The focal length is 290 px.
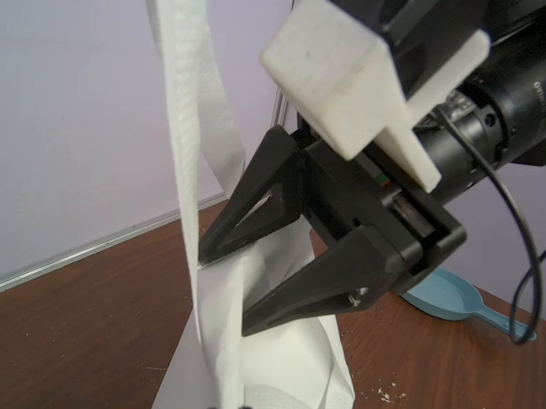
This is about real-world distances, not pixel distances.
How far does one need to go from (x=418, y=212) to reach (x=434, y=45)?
67mm

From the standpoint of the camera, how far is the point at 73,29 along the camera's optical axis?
38.2 cm

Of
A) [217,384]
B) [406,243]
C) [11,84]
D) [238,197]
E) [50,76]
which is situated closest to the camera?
[217,384]

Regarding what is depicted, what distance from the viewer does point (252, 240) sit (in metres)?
0.17

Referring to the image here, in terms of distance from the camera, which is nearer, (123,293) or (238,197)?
(238,197)

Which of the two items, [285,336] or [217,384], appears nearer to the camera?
[217,384]

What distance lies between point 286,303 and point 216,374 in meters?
0.06

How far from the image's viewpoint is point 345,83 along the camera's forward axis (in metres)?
0.08

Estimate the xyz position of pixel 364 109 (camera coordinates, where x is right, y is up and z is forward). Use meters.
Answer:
(0.024, 0.024, 0.090)

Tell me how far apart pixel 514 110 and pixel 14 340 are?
1.649 feet

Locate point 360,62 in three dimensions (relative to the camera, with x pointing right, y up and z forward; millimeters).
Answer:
(20, 31, 80)

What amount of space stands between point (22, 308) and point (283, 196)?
1.371ft

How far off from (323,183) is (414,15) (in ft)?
0.28

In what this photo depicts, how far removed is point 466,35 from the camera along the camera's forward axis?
91 millimetres

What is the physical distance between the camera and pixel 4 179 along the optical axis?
36.2 centimetres

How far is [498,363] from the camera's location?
1.525 ft

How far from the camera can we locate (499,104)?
0.16 meters

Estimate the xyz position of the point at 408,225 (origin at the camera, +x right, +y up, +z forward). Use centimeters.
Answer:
(5.6, -1.0, 13.3)

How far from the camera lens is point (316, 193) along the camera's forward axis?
17.2cm

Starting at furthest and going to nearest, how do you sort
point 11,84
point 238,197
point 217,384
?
point 11,84 > point 238,197 > point 217,384

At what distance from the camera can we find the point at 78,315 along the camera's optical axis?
0.36m
